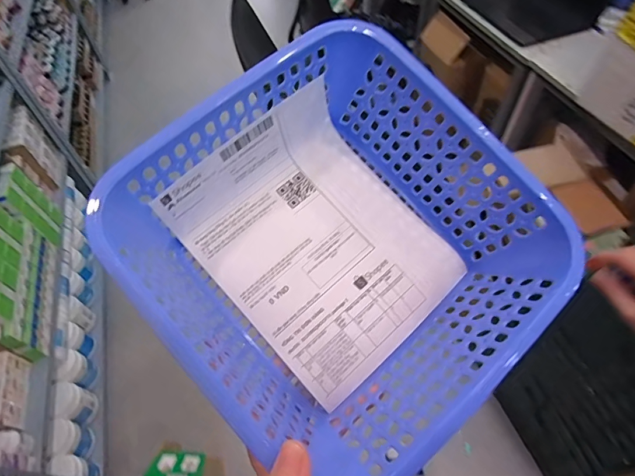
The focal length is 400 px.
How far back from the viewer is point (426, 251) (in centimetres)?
29.9

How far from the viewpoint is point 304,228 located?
29.5 cm

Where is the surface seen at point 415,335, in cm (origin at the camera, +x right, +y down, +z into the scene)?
(7.1, 7.1, 29.1)

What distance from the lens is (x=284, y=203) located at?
11.84 inches

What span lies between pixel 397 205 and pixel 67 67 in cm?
211.0

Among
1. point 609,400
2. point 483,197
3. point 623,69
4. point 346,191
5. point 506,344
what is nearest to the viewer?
point 506,344

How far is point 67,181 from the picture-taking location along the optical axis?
152.1 cm

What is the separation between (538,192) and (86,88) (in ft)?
8.16

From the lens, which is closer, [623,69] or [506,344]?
[506,344]

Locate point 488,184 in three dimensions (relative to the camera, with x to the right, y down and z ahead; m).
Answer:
(0.113, -0.036, 0.264)

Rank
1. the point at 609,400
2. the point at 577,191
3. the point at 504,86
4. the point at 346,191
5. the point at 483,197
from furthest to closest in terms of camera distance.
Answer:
the point at 504,86
the point at 577,191
the point at 609,400
the point at 346,191
the point at 483,197

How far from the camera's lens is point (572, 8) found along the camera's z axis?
1.35 m

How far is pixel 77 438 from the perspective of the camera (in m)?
1.13

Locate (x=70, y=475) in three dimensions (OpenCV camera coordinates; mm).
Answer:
(-628, 605, 995)

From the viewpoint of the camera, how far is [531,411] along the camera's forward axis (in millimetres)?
1132

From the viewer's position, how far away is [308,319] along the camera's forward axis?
27.7cm

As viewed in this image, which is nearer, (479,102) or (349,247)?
(349,247)

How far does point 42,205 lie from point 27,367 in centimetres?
50.8

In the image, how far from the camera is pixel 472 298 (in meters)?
0.28

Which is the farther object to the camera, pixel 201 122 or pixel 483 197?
pixel 483 197

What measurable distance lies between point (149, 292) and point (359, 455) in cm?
14.7

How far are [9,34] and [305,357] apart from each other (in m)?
1.83

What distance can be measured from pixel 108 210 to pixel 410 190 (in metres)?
0.21
